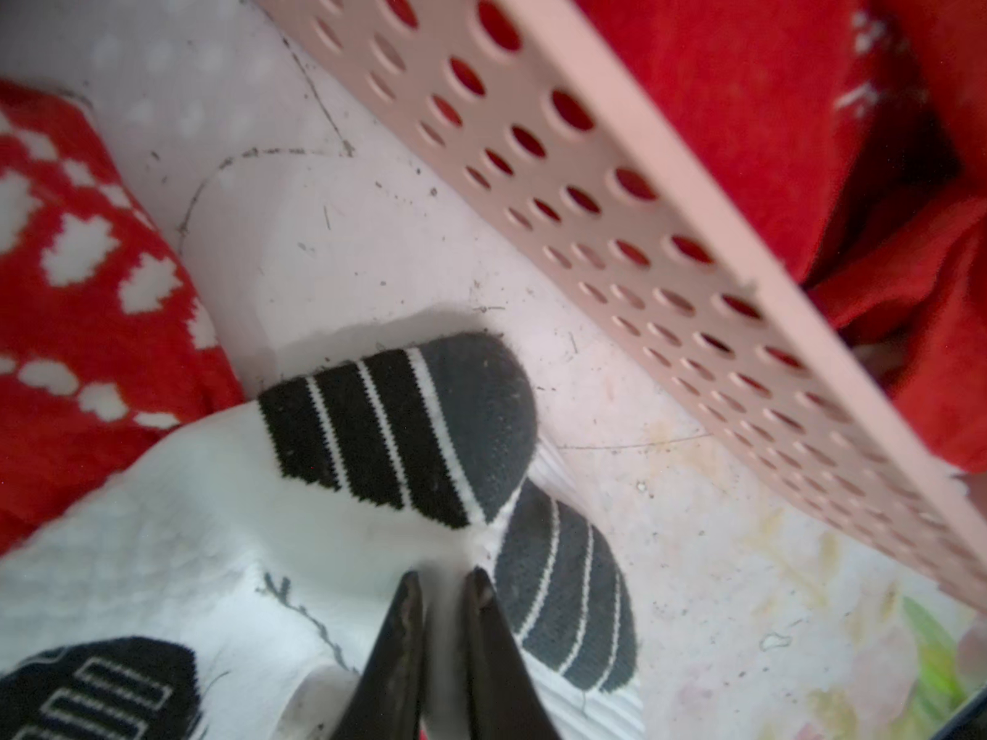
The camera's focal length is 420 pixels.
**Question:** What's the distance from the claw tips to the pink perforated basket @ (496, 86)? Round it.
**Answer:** Straight-line range from the fingertips to the pink perforated basket @ (496, 86): 10 centimetres.

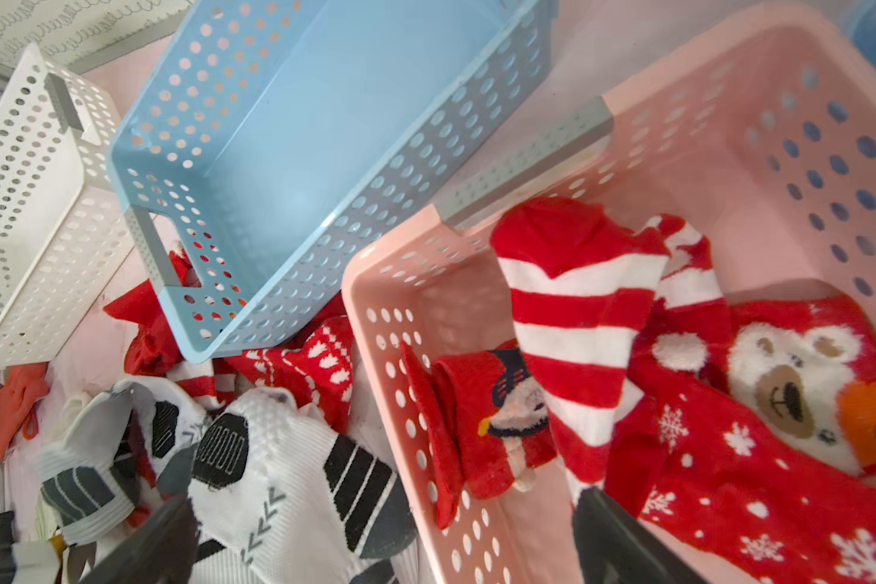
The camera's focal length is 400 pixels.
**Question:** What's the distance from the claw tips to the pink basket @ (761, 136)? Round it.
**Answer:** Straight-line range from the fingertips to the pink basket @ (761, 136): 23 centimetres.

